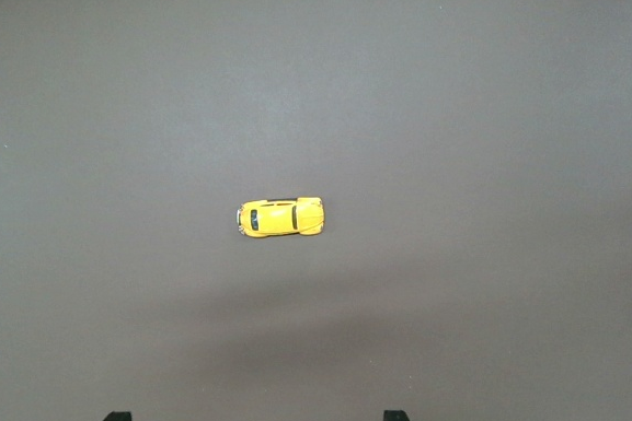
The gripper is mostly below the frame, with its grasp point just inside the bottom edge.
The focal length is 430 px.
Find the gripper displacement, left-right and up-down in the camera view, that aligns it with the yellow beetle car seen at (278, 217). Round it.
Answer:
Right by 0 cm / up by 8 cm.
